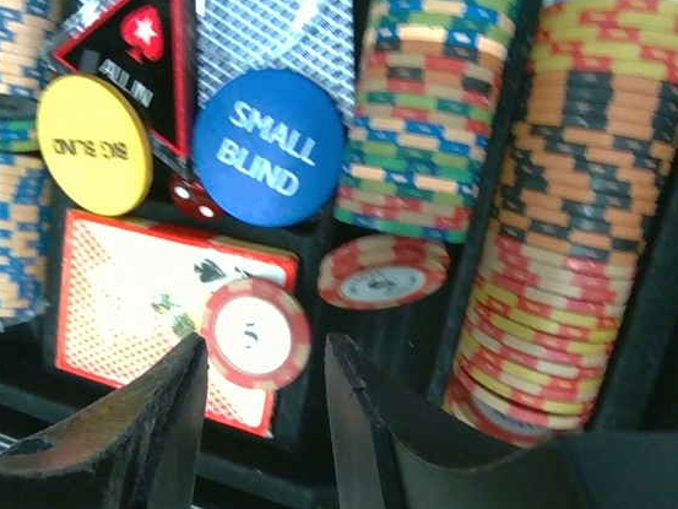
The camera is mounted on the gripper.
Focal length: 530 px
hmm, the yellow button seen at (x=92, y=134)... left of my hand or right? left
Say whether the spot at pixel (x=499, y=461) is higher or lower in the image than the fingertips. lower
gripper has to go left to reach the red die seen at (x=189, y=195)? yes
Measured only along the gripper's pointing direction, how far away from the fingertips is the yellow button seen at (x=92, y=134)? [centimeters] 6.8 cm
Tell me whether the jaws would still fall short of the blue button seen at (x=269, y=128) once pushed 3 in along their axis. no
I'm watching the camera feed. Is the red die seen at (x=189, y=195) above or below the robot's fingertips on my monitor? above
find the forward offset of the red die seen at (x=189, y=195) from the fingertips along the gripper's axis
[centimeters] 5.6 cm
